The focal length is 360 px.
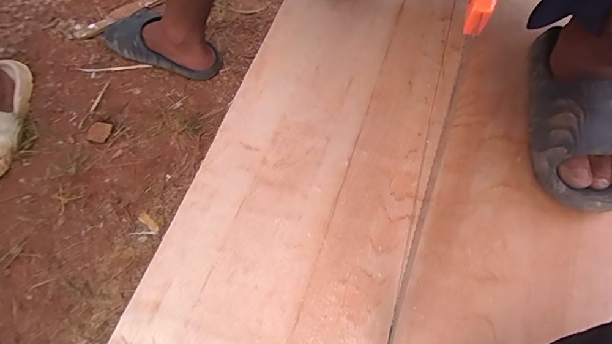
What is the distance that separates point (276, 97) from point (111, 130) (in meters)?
0.41

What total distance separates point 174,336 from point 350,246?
7.42 inches

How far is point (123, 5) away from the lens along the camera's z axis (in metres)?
0.85

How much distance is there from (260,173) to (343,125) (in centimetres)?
11.8

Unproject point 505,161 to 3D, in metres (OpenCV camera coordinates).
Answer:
(0.228, -0.012, 0.415)

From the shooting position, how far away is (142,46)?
734 millimetres

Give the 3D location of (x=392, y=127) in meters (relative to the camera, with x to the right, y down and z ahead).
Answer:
(0.106, -0.055, 0.445)

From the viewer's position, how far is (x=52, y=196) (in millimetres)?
646

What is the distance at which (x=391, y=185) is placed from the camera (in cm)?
40.6

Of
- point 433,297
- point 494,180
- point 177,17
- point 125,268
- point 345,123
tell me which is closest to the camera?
point 433,297

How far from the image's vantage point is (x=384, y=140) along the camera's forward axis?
1.432 ft

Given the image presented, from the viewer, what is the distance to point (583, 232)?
37.0 centimetres

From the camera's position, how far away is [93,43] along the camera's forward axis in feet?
2.63

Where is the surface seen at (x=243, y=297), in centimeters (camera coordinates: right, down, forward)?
(-6.1, 12.3, 35.4)

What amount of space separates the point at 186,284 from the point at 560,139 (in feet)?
1.35

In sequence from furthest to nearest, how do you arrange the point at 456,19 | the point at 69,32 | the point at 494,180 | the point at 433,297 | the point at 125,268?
the point at 69,32
the point at 125,268
the point at 456,19
the point at 494,180
the point at 433,297

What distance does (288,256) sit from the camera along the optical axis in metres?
0.37

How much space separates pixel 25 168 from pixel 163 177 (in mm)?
260

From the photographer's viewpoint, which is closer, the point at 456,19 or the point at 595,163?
the point at 595,163

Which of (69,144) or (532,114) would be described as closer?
(532,114)

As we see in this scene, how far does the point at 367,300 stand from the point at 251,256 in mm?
123

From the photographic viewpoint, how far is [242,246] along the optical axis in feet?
1.24

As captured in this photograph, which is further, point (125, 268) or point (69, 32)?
point (69, 32)
